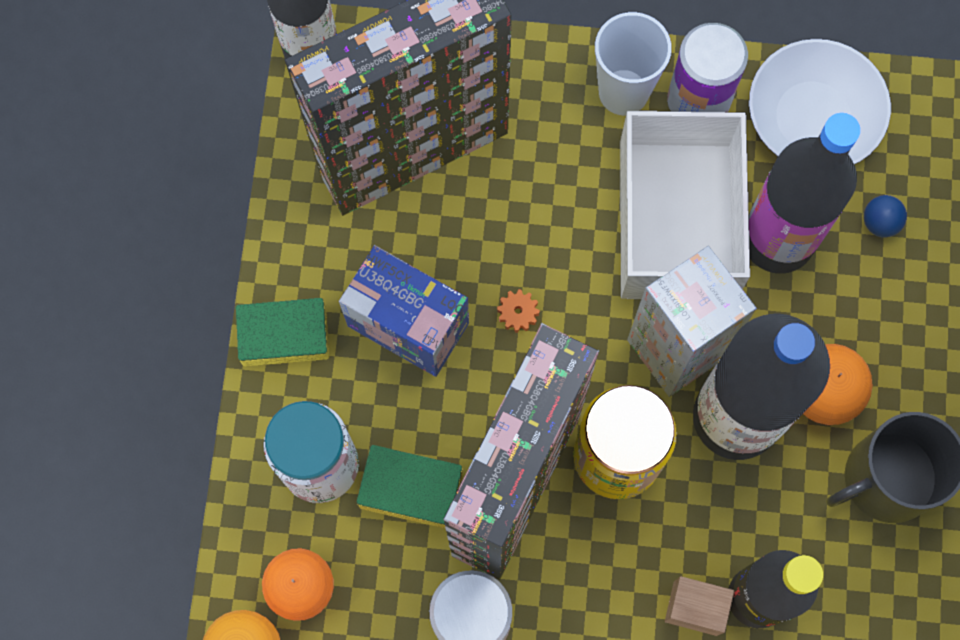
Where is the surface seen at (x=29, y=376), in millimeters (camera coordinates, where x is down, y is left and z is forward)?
(79, 629, 2194)

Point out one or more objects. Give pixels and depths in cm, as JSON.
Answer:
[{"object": "ball", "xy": [885, 216], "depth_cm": 157.1}, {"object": "jar", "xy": [624, 441], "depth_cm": 141.1}]

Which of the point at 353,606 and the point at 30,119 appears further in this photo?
the point at 30,119

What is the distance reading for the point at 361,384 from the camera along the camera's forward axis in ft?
5.160

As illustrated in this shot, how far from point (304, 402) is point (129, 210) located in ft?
3.046

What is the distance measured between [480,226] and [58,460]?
33.49 inches

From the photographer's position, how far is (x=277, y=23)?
61.36 inches

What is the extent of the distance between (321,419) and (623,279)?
347 mm

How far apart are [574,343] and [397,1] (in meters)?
1.172

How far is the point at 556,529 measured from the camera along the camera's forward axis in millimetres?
1535

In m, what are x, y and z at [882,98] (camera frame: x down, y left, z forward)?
(-0.227, -0.413, 1.613)

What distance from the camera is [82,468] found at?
216.1 centimetres

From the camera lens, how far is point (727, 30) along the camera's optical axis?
153.5 cm

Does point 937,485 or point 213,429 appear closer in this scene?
point 937,485

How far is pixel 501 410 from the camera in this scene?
1.277 metres

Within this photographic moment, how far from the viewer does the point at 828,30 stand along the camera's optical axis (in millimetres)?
2319

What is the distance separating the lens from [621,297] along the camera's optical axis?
158.9 centimetres

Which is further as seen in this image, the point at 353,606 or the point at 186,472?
the point at 186,472
